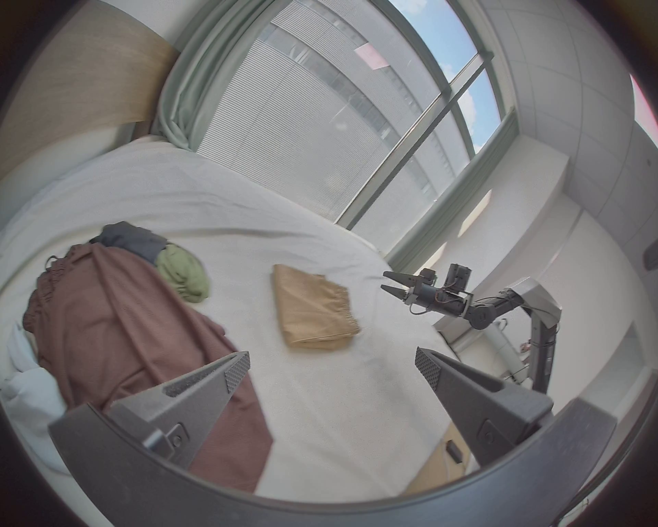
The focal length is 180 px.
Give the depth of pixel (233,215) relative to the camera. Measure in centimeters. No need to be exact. 57 centimeters
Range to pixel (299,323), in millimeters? 381 millimeters
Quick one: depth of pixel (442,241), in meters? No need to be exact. 2.00 meters
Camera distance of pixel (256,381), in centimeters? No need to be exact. 26 centimeters
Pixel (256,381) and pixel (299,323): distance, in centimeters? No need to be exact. 15 centimeters
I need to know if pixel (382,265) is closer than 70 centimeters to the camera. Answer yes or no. No
